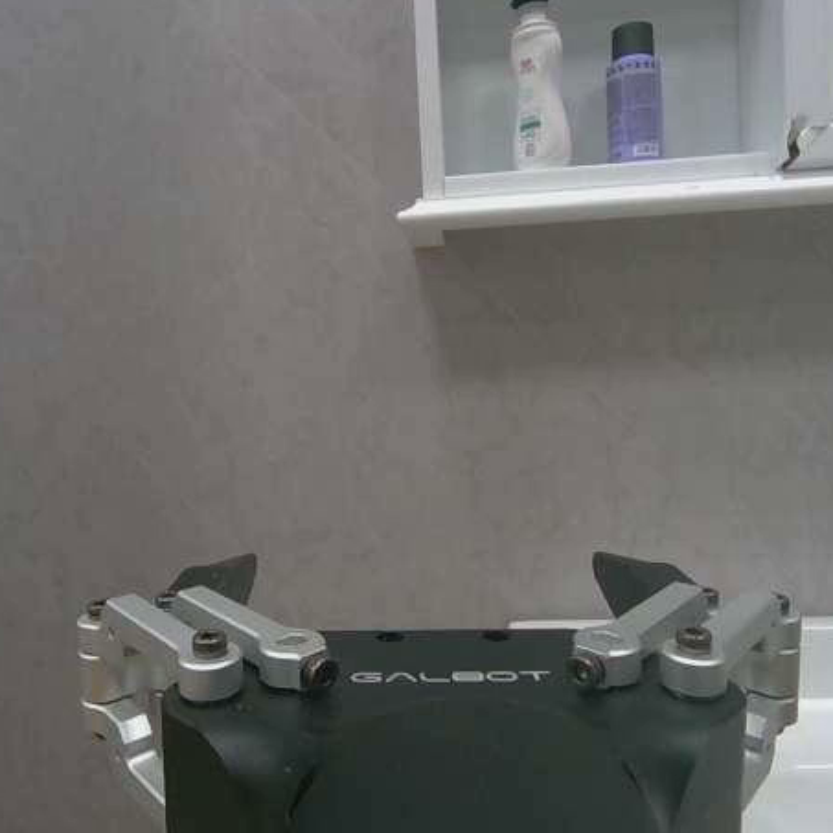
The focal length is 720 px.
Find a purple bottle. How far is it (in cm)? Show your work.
Location: (633, 74)
Opposite edges: (606, 93), (660, 91)
Size in the image = √((660 - 606)² + (93 - 91)²) = 54 px
True size ≈ 4.2 cm
Distance from the camera = focal length · true size / size in the image = 720 · 4.2 / 54 = 56.0 cm
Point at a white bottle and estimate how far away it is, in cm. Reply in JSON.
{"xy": [543, 129], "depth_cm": 57.9}
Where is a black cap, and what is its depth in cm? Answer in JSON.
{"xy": [633, 37], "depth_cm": 58.9}
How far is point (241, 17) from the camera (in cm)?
68.7
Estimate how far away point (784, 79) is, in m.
0.537
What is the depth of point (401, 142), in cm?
67.9
